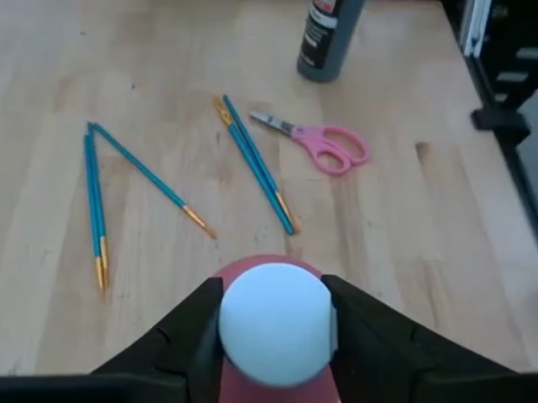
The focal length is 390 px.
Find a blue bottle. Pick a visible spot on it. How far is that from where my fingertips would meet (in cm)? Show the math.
Where the fingertips would meet: pixel (268, 289), depth ≈ 11.0 cm
Blue bottle: pixel (338, 24), depth ≈ 37.4 cm
Ahead = object depth − fingertip depth = 37.4 − 11.0 = 26.4 cm
Right of the fingertips ≈ 9.2 cm
Down from the fingertips ≈ -20.8 cm
Straight-line distance = √(ahead² + right² + down²) = √(26.4² + 9.2² + (-20.8)²) = 34.8 cm
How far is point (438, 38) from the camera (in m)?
0.487
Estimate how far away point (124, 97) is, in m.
0.407
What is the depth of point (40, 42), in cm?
43.9
